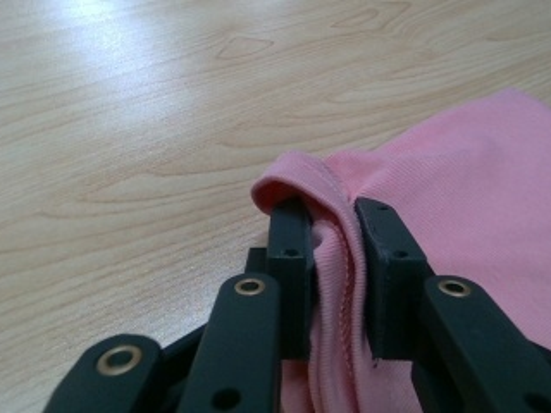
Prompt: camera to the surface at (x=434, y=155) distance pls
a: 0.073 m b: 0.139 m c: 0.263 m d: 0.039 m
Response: b

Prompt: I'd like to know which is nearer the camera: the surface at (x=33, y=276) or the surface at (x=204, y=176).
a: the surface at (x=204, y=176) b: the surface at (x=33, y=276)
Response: b

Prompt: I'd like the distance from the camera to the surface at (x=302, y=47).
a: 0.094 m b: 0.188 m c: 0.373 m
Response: b

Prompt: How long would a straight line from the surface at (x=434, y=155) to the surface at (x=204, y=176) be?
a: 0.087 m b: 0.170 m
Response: a

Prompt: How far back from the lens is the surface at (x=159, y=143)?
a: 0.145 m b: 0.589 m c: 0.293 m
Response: a

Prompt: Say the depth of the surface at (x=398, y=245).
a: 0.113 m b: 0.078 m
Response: b

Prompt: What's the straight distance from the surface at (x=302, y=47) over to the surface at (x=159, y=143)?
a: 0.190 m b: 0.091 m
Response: b

